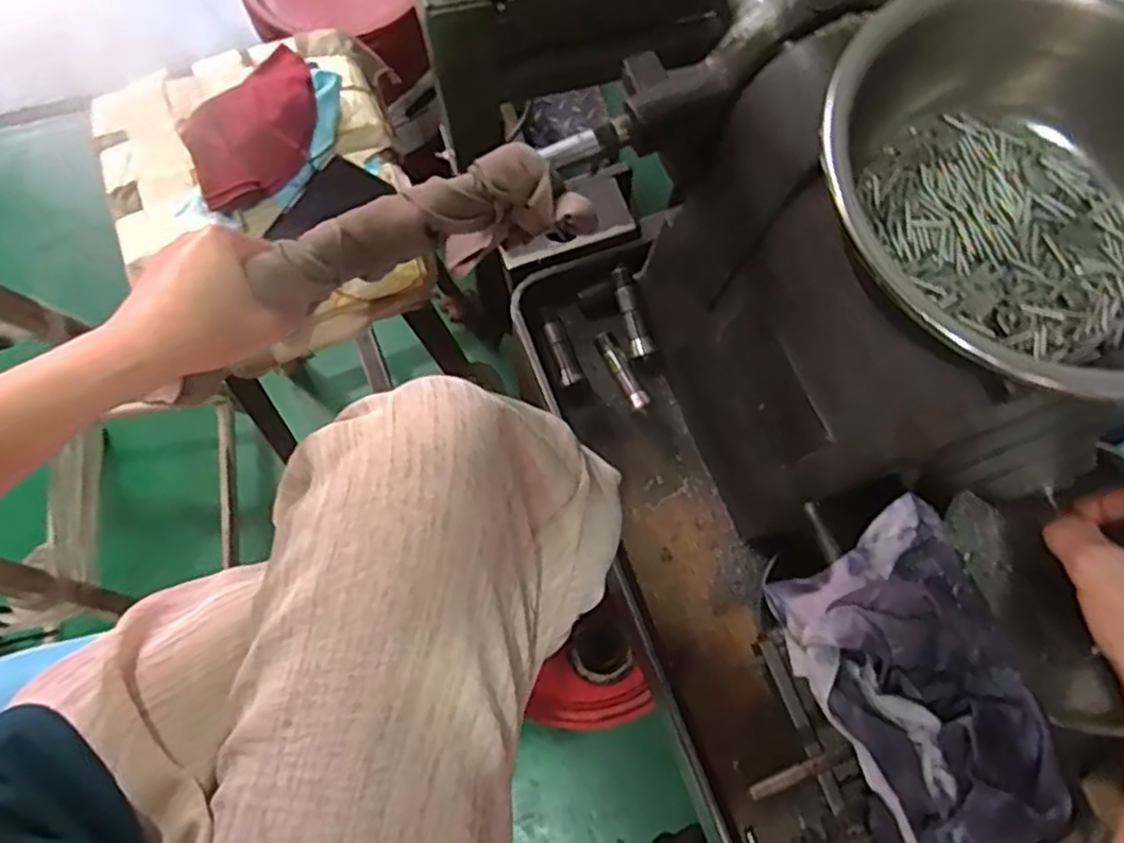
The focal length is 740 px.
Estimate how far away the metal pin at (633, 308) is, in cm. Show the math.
Opposite edges: (618, 266), (645, 359)
Physical size ≈ 7.8 cm
Size in the image = √((645 - 618)² + (359 - 266)²) = 97 px
Depth = focal length · physical size / size in the image = 740 · 7.8 / 97 = 59.5 cm
